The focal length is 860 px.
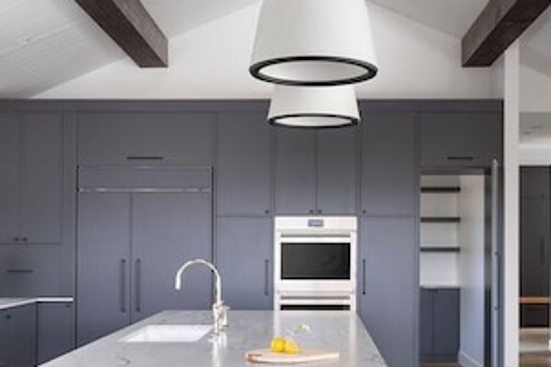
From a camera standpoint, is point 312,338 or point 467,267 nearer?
point 312,338

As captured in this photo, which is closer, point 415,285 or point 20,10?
point 20,10

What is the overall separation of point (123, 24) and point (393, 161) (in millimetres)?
2555

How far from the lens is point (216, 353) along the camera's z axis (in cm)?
331

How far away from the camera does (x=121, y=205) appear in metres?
7.11

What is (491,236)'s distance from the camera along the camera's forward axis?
714cm

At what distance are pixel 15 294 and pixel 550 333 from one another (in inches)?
273

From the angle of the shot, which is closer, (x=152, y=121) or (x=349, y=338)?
(x=349, y=338)

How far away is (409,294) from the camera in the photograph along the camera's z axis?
7.09m

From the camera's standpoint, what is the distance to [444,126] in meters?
7.25

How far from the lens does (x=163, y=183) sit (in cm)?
715

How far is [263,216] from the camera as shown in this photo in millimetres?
7148

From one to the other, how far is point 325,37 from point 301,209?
4.28m

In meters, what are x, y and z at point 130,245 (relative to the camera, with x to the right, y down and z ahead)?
(-1.21, 0.52, 7.08)

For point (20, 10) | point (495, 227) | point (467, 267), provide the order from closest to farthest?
point (20, 10) → point (495, 227) → point (467, 267)

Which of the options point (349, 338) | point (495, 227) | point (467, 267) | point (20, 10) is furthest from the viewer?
point (467, 267)

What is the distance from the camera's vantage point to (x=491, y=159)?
23.7ft

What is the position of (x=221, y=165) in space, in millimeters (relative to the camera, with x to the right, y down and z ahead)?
(-454, -149, 7174)

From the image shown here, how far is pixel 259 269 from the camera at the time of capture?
709 centimetres

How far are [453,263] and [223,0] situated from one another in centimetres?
376

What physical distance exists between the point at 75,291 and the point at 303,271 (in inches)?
75.2

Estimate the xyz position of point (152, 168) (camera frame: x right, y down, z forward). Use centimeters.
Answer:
(-104, -12, 717)

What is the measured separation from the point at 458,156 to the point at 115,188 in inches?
113
